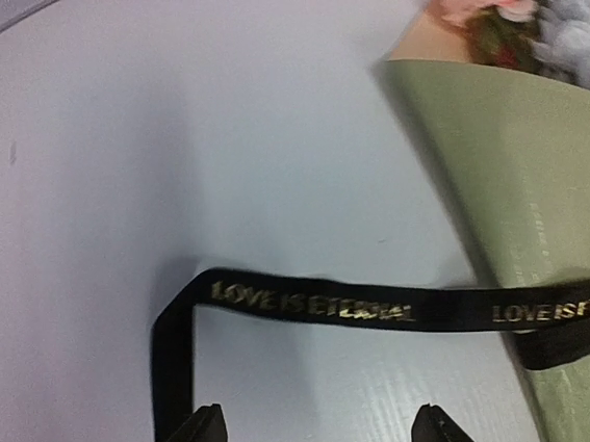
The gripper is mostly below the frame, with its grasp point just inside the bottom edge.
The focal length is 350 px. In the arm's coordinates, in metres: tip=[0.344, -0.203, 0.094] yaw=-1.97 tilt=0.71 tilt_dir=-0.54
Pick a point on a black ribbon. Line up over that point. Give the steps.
Black ribbon: at (576, 319)
Where the gripper would land: (304, 380)
Error right in the image ≈ 0.156 m
Error up in the image ≈ 0.027 m
Image right, in the arm's axes = (cos(yaw), sin(yaw)) = (cos(-1.97), sin(-1.97)) = (-0.389, -0.921)
Image up, in the arm's axes = (-sin(yaw), cos(yaw)) = (0.921, -0.389)
Move = error right · image right + error up · image up = 0.156 · (-0.389, -0.921) + 0.027 · (0.921, -0.389) = (-0.036, -0.154) m
Goal = tip + move = (0.344, -0.203) + (-0.036, -0.154) = (0.308, -0.357) m
Length of the move = √((-0.036)² + (-0.154)²) = 0.158 m
Lined up to begin with (within 0.02 m)? 0.158 ≥ 0.02, so no
